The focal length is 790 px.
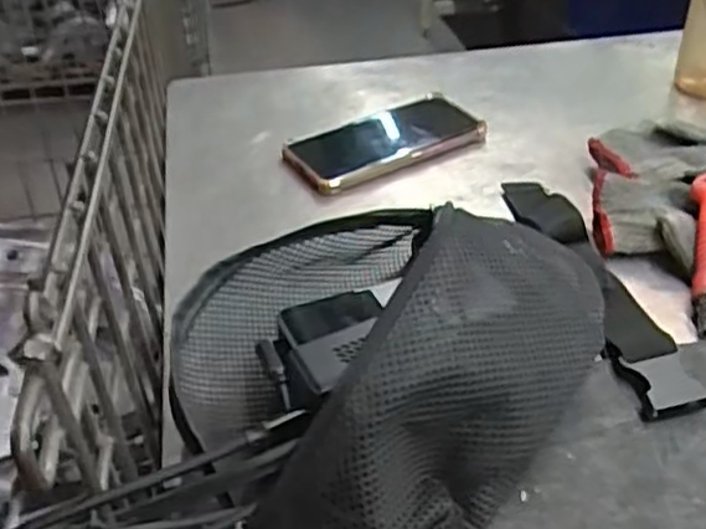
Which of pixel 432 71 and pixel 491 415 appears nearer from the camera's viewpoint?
pixel 491 415

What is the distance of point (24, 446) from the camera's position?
279mm

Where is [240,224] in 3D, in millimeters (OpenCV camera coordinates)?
(-89, -32, 627)

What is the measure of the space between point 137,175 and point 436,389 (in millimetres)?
294

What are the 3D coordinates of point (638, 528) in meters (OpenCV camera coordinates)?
(0.135, 0.125, 0.371)

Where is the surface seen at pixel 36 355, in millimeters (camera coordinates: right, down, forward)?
(-113, 32, 288)

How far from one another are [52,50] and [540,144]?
208.8 centimetres

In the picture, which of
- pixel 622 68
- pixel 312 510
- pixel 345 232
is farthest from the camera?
pixel 622 68

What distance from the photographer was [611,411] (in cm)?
43.3

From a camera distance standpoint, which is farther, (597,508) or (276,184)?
(276,184)

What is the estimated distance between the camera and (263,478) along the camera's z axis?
1.178 ft

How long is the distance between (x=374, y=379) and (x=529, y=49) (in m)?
0.61

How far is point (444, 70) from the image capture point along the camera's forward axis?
2.653ft

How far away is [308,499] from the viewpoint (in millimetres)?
344

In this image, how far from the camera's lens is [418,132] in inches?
26.78

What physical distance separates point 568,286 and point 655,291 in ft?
0.37

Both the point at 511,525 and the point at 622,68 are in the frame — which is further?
the point at 622,68

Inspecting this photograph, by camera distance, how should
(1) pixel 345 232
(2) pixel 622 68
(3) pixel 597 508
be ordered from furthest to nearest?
(2) pixel 622 68
(1) pixel 345 232
(3) pixel 597 508

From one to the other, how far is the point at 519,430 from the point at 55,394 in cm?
20.5

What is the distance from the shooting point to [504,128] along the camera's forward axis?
70.7cm

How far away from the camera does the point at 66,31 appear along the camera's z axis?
2.31 metres

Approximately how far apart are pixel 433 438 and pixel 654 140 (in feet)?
1.30

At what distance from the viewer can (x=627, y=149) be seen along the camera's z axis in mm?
623
